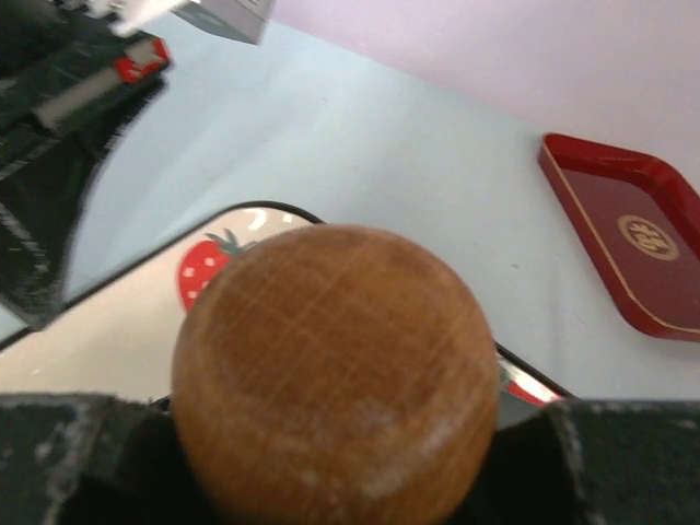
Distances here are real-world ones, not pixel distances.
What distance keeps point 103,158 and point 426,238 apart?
0.734 ft

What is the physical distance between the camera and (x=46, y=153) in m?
0.168

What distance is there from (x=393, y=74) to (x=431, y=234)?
25.4 cm

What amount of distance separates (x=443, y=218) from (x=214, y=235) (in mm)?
176

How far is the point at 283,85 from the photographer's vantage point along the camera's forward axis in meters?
0.444

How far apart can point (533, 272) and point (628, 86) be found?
0.272m

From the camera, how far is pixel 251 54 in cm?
47.0

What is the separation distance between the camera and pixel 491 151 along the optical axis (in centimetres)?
46.0

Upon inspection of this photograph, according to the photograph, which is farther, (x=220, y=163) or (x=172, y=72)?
(x=172, y=72)

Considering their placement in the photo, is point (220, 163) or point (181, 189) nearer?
point (181, 189)

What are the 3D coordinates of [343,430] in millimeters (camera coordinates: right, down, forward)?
(-1, 19, 52)

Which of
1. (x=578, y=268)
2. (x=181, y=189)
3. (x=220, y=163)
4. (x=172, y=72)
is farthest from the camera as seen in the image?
(x=172, y=72)

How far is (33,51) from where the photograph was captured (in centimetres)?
14.4

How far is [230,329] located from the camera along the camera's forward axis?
0.200 feet

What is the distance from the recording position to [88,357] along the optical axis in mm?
220

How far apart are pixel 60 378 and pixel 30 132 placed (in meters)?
0.115

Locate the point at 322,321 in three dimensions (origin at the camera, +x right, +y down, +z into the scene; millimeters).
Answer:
(-4, 8, 61)

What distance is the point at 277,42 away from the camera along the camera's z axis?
1.646 feet

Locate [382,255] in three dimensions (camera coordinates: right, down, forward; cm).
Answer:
(0.5, -0.1, 6.9)

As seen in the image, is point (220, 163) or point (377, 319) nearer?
point (377, 319)

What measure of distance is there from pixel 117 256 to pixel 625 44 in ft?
1.608

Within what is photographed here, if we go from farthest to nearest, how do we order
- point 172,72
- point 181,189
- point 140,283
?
point 172,72, point 181,189, point 140,283

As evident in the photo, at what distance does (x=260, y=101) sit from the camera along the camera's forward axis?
0.416 meters
